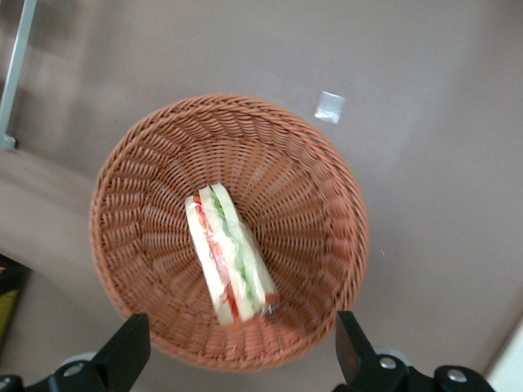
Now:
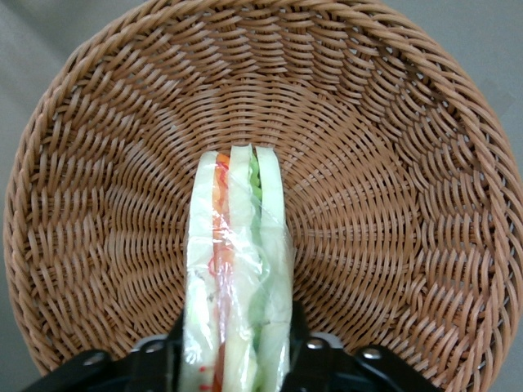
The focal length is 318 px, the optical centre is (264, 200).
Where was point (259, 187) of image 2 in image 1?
[220, 207]
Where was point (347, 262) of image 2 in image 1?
[285, 226]
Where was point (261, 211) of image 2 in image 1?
[226, 219]
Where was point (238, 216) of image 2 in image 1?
[215, 227]
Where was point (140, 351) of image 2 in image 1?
on the gripper
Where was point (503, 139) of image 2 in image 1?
[324, 140]
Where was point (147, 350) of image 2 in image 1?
on the gripper
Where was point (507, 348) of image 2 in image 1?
[365, 238]
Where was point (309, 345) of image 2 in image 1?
on the gripper
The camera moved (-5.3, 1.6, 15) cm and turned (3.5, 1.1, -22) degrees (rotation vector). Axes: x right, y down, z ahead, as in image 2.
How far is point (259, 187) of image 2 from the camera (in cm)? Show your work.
In image 1: (220, 207)
Lens distortion: small
Corrected for the turn = (220, 207) rotated by (-3.5, -1.1, 22) degrees = (211, 208)
Parallax in x = 211 − 259 = -48 px
Pixels from centre = 211 − 264 = -53 px
Depth = (focal length × move right − pixels from centre × move ahead) / parallax = (318 × (-5.3) − (-53) × 15) / (-48) = (-1685.4 − (-795)) / (-48) = -890.4 / (-48) = 18.6 cm
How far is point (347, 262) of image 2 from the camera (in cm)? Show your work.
In image 1: (285, 226)
Lens distortion: small
Corrected for the turn = (285, 226) rotated by (-3.5, -1.1, 22) degrees = (264, 250)
Parallax in x = 264 − 347 = -83 px
Pixels from centre = 264 − 264 = 0 px
Depth = (focal length × move right − pixels from centre × move ahead) / parallax = (318 × (-5.3) − 0 × 15) / (-83) = (-1685.4 − 0) / (-83) = -1685.4 / (-83) = 20.3 cm
